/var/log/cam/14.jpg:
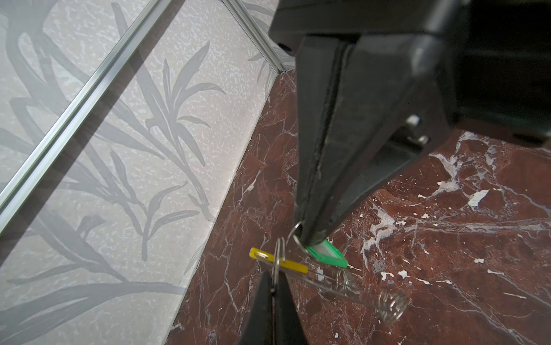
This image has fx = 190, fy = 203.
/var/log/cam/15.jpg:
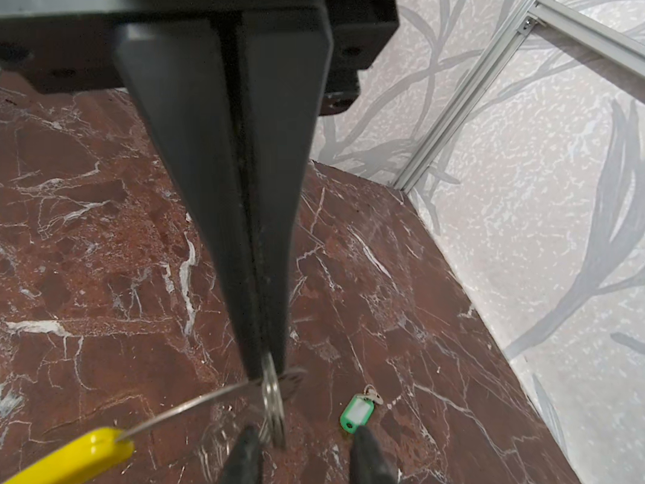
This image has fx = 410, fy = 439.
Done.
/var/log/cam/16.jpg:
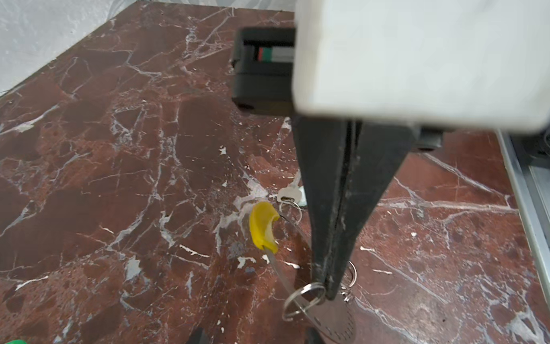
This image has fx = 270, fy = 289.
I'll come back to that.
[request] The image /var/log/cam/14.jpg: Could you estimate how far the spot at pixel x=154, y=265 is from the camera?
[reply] ~518 mm
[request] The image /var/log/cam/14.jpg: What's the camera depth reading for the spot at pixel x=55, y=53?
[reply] ~383 mm
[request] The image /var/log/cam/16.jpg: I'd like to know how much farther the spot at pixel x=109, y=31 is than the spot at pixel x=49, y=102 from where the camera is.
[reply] ~153 mm
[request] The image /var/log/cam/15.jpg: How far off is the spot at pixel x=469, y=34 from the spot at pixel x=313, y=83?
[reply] ~775 mm
